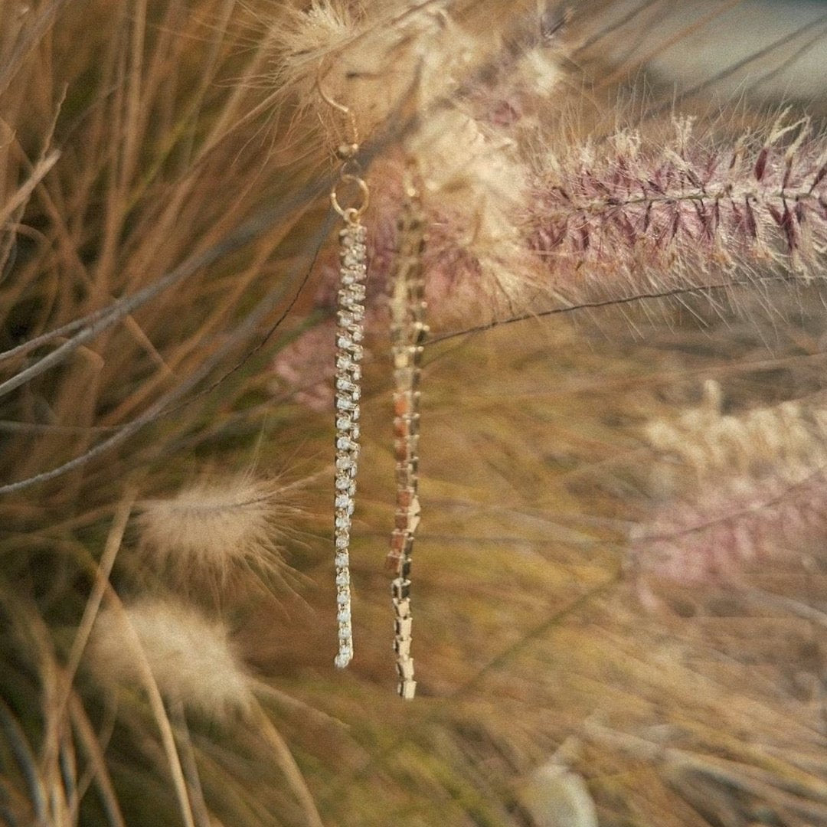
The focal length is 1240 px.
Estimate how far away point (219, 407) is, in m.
0.215
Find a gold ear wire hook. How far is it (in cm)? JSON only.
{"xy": [345, 158], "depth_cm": 17.0}
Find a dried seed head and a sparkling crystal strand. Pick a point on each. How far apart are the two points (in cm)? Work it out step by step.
Dried seed head: pixel (171, 654), depth ≈ 19.9 cm
Sparkling crystal strand: pixel (404, 426), depth ≈ 18.3 cm
Difference in the image plane ≈ 5.3 cm
Depth difference = 19.9 - 18.3 = 1.6 cm
Distance = sqrt(difference in the image plane^2 + depth difference^2) = sqrt(5.3^2 + 1.6^2) = 5.5 cm
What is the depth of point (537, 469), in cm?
23.1
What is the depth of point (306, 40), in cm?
17.3
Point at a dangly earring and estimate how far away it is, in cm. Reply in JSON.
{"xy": [349, 373], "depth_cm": 18.0}
